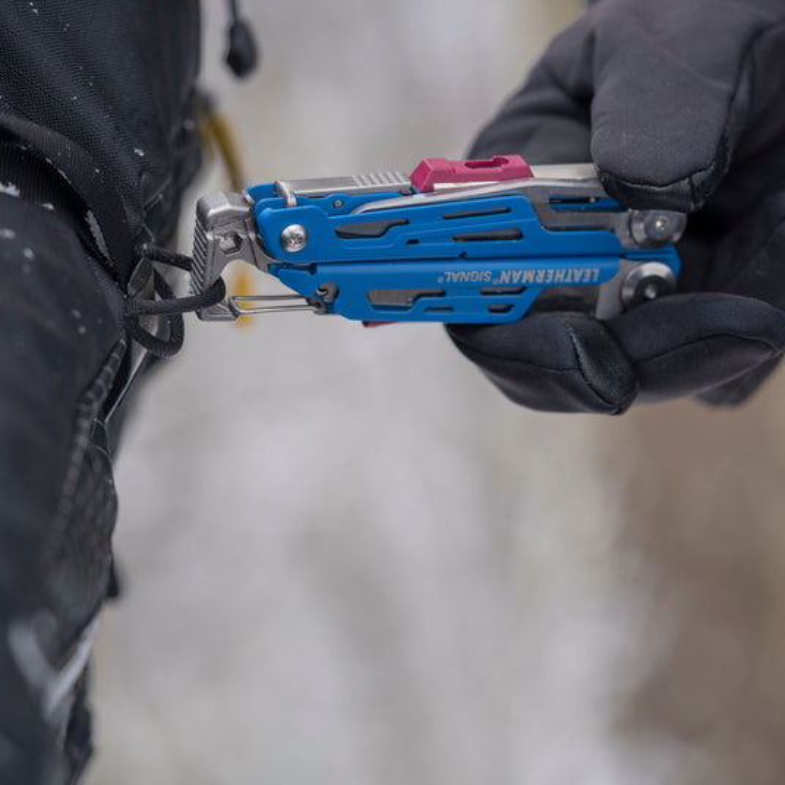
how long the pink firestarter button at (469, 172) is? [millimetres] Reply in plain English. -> Judging from the image, the pink firestarter button at (469, 172) is about 28 millimetres long.
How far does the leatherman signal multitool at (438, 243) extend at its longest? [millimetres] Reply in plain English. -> At its longest, the leatherman signal multitool at (438, 243) measures roughly 113 millimetres.
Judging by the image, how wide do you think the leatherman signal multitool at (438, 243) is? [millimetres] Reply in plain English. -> The leatherman signal multitool at (438, 243) has a width of 37 millimetres.
